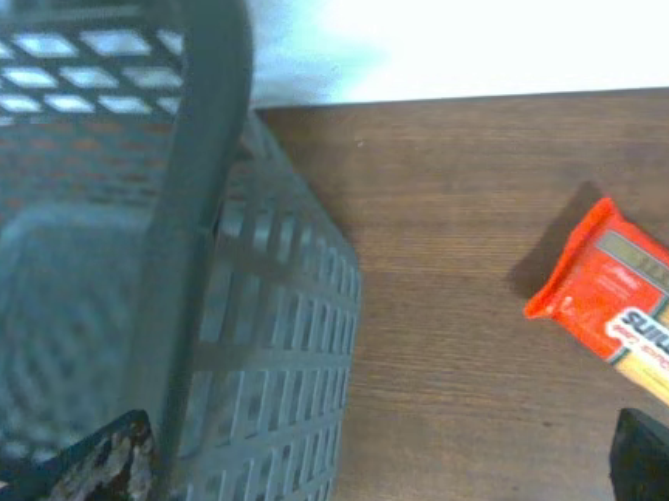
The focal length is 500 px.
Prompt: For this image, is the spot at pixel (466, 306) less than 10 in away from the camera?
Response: Nope

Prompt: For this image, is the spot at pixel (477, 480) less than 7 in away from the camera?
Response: Nope

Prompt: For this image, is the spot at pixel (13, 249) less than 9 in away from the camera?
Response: Nope

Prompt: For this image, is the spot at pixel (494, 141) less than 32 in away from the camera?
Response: Yep

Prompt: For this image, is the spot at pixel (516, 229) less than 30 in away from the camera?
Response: Yep

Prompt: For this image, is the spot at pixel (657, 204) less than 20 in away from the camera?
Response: Yep

